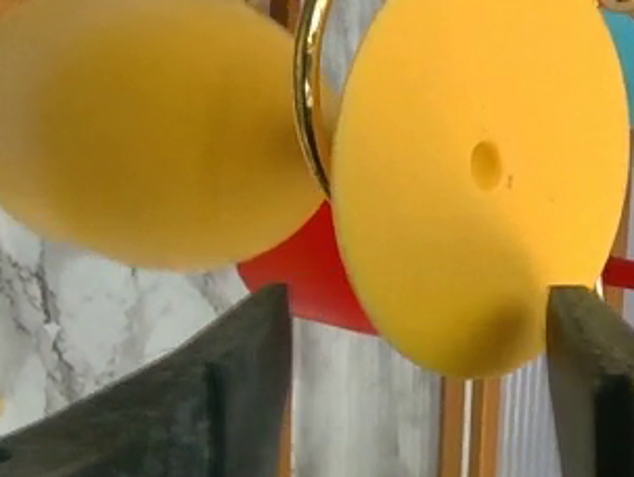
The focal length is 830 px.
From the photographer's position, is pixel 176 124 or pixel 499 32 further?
pixel 176 124

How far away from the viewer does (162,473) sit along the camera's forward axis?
8.2 centimetres

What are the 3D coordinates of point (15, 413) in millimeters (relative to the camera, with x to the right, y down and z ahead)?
(-151, 88, 456)

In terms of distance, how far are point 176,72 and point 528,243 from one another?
8.6 cm

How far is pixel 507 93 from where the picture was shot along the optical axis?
13.7 centimetres

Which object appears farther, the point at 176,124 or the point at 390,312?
the point at 176,124

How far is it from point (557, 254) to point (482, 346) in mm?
25

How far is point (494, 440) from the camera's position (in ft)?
1.514

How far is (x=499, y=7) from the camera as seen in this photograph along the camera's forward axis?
0.130 meters

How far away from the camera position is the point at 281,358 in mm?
136

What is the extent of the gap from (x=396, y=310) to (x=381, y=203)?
1.7cm

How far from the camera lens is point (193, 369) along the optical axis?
0.347 ft

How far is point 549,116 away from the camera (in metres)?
0.145

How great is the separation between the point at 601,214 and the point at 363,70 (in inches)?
2.64

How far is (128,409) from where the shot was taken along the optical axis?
0.095m

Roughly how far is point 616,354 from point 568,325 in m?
0.015

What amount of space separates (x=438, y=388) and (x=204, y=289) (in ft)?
0.776

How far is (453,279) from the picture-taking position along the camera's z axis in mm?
134

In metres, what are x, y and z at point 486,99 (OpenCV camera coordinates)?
(0.028, -0.023, 0.134)

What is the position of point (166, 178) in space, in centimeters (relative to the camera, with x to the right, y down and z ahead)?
(-3.2, -1.3, 18.7)
